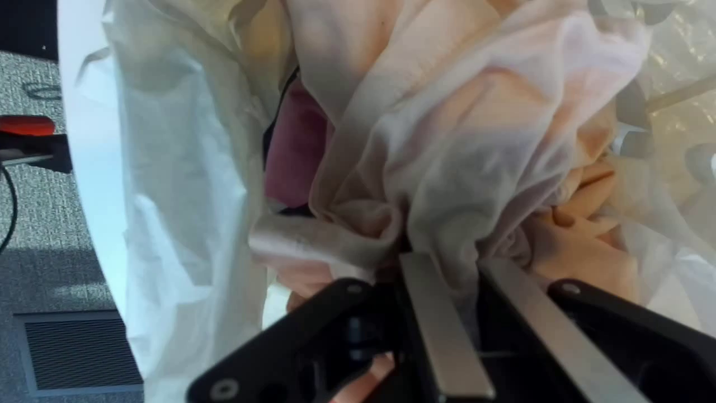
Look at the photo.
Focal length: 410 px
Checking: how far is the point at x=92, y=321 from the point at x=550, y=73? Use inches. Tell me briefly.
50.9 in or so.
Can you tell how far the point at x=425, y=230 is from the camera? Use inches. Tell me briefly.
5.2 in, roughly.
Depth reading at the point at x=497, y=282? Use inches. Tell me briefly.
The point at x=497, y=282 sits about 4.8 in away.
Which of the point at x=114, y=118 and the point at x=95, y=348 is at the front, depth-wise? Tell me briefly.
It looks like the point at x=114, y=118 is nearer.
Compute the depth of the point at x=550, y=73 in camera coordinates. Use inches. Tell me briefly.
Roughly 4.9 in from the viewpoint.
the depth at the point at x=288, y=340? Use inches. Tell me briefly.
It's roughly 3.7 in from the lens.
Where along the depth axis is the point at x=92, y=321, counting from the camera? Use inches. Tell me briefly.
Depth: 43.3 in.
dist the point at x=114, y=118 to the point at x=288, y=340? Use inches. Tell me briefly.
I get 9.3 in.
